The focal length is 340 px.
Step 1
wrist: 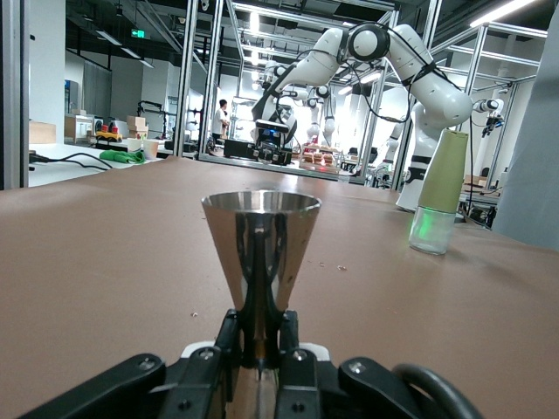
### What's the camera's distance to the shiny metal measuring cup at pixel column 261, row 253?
118 mm

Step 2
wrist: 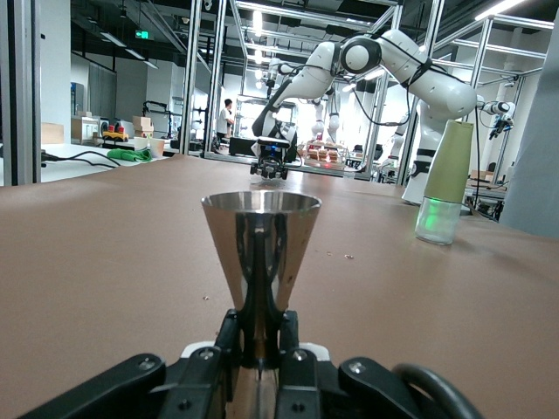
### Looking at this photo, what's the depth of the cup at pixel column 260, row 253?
115 mm

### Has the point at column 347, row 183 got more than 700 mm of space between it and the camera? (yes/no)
yes

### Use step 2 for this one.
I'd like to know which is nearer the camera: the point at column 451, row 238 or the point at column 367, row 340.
the point at column 367, row 340

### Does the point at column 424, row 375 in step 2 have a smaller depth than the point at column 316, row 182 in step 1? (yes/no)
yes

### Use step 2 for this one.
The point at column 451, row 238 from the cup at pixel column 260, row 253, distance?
632 mm

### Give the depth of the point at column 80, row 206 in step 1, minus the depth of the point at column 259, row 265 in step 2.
472 mm

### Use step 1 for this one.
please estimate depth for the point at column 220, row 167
1588 mm

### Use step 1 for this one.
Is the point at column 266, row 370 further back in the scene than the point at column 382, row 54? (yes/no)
no

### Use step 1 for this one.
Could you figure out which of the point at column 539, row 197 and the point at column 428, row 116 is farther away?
the point at column 539, row 197

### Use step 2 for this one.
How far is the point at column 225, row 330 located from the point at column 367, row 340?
178 mm

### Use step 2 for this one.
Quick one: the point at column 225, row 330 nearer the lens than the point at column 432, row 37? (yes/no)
yes

